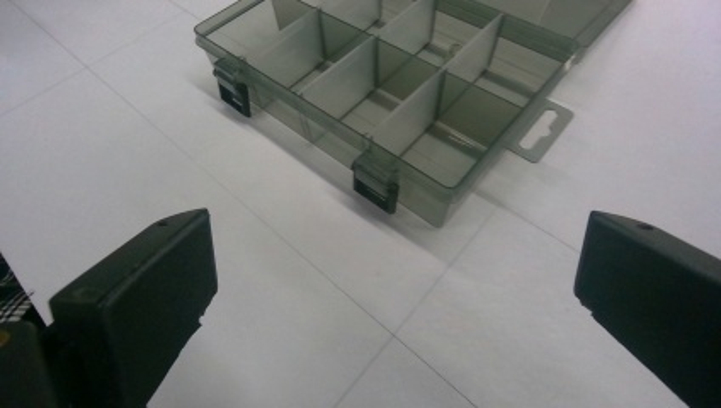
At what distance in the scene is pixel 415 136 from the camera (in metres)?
0.223

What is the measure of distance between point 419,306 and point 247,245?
0.312 feet

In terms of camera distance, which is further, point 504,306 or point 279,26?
point 279,26

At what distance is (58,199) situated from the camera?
0.219 m

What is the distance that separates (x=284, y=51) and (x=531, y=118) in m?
0.152

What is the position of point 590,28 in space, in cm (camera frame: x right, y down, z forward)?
(16.9, -12.8, 26.8)

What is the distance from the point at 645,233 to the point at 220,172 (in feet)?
0.682

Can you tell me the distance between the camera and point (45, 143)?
0.243 metres

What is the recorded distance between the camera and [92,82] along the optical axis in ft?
0.897

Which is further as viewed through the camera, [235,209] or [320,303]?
[235,209]

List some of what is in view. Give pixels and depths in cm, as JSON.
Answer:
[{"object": "box", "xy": [390, 84], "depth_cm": 23.8}]

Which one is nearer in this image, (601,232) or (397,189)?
(601,232)

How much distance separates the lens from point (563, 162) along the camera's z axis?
215 millimetres

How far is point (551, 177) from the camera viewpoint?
0.690ft

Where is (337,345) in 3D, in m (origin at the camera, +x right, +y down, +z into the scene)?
(-0.010, 0.065, 0.170)

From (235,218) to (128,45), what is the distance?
0.653ft

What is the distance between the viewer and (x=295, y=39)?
23.5 centimetres

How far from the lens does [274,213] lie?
20.8 cm
